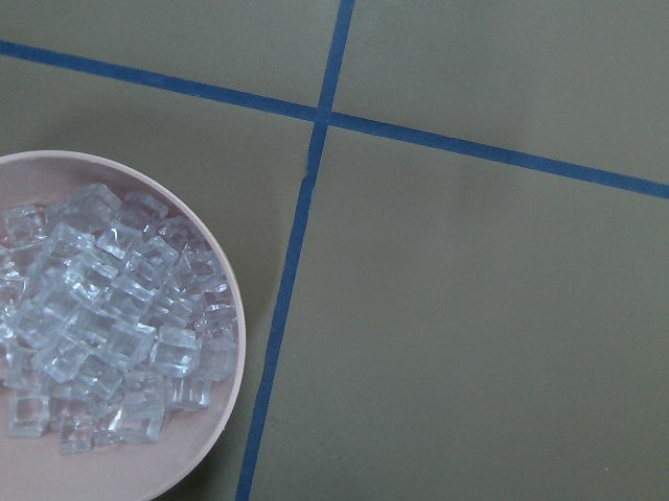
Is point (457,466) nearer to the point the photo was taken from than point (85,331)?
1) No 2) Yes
1)
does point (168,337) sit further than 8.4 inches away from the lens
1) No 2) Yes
2)
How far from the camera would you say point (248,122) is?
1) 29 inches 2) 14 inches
2)
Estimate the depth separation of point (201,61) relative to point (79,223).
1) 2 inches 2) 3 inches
1)
